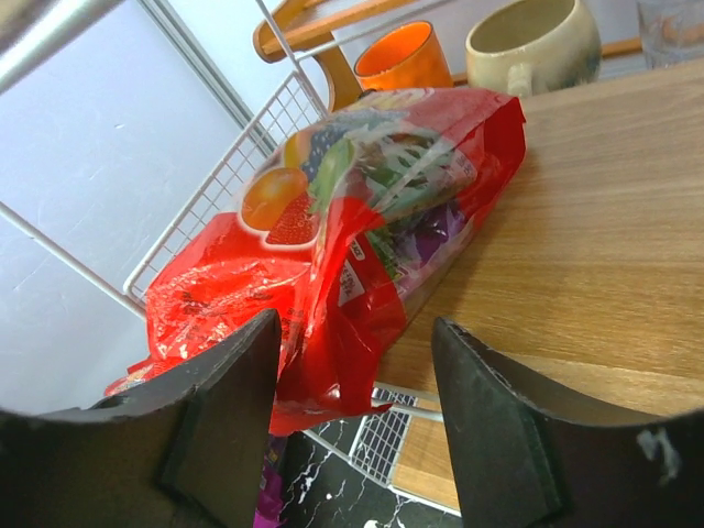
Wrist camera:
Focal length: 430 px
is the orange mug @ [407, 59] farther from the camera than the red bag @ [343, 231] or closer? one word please Farther
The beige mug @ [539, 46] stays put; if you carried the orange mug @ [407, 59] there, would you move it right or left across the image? Right
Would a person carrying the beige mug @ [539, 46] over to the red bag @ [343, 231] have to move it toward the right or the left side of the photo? Left
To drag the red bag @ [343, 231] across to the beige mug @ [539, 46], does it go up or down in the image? Up
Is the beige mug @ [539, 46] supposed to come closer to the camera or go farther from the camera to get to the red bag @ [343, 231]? Closer
